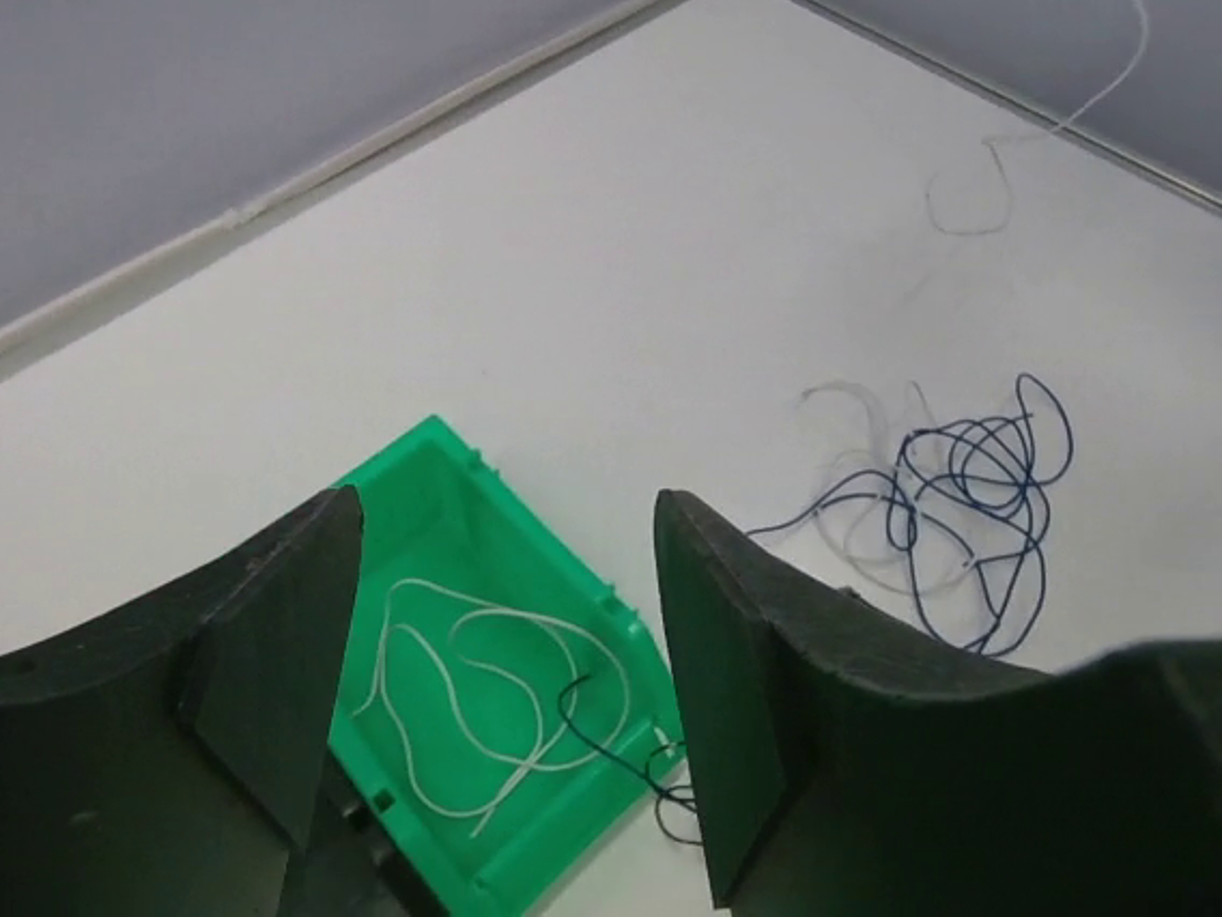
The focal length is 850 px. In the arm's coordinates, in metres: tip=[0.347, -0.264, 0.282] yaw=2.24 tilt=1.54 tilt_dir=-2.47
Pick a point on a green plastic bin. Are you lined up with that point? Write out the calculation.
Green plastic bin: at (444, 524)
Spot straight below the gripper: (549, 800)
Offset right in the image ≈ -0.052 m
Offset up in the image ≈ 0.138 m
Image right, in the arm's axes = (cos(yaw), sin(yaw)) = (cos(2.24), sin(2.24)) = (-0.620, 0.784)
Image up, in the arm's axes = (-sin(yaw), cos(yaw)) = (-0.784, -0.620)
Move = offset right × image right + offset up × image up = -0.052 × (-0.620, 0.784) + 0.138 × (-0.784, -0.620) = (-0.076, -0.126) m
Goal = tip + move = (0.347, -0.264) + (-0.076, -0.126) = (0.271, -0.390) m
Length of the move = √((-0.076)² + (-0.126)²) = 0.147 m
Lined up (within 0.02 m)? 0.147 ≥ 0.02, so no
